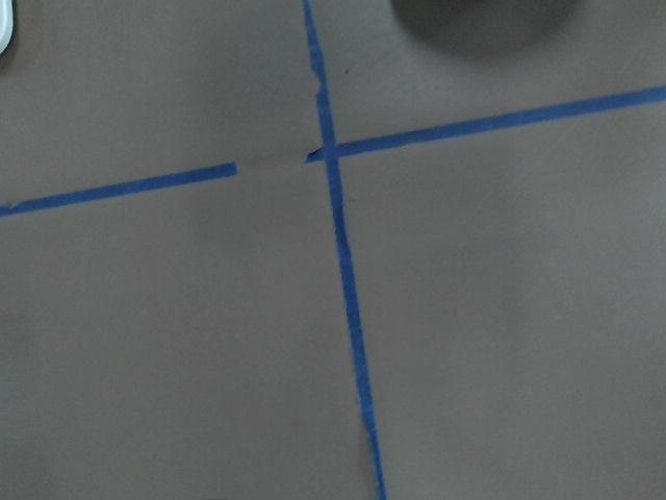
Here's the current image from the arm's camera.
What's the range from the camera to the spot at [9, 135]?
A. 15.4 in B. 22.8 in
A
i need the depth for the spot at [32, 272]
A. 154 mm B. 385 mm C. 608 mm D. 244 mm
B
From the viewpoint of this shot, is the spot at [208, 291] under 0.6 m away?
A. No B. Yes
B
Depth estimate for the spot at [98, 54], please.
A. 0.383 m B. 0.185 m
A
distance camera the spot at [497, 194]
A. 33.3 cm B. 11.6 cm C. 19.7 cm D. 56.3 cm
A
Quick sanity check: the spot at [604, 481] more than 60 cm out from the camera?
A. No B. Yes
A
